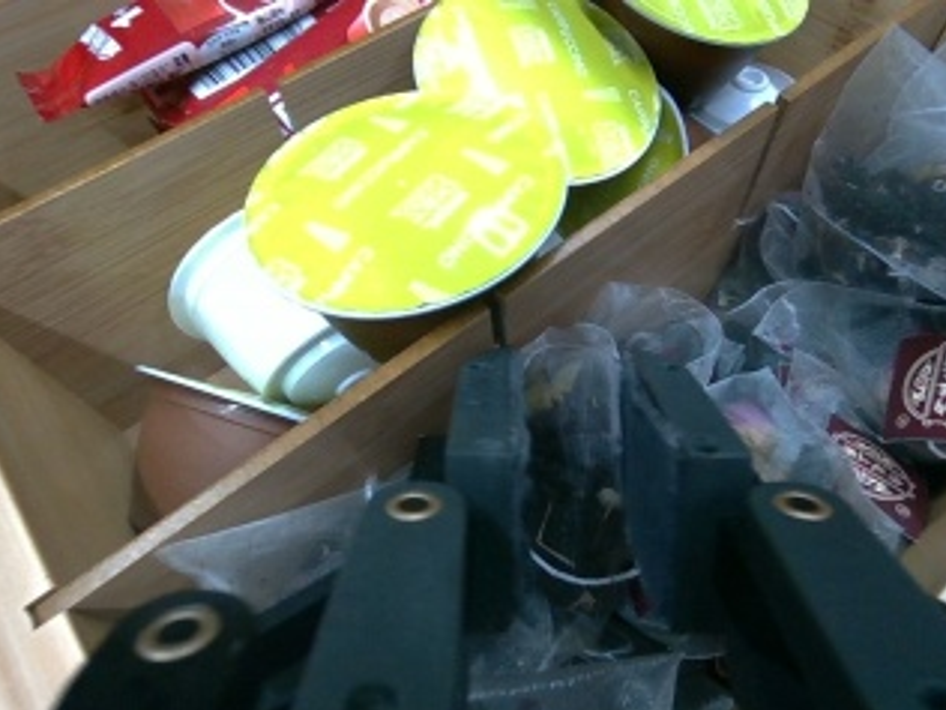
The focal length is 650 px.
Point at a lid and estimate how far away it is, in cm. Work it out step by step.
Location: (408, 196)
Edge pixels: (251, 249), (558, 157)
Apparent size = √((558 - 251)² + (249 - 157)²) = 320 px
Physical size ≈ 5.1 cm
Distance = focal length × physical size / apparent size = 650 × 5.1 / 320 = 10.4 cm
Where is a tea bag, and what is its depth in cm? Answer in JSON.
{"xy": [938, 190], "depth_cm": 11.2}
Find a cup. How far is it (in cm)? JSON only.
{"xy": [279, 346], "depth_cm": 12.7}
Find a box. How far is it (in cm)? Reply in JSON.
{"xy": [43, 217], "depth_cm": 11.4}
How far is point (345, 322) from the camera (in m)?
0.097
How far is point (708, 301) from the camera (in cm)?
16.8
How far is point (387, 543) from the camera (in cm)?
6.0
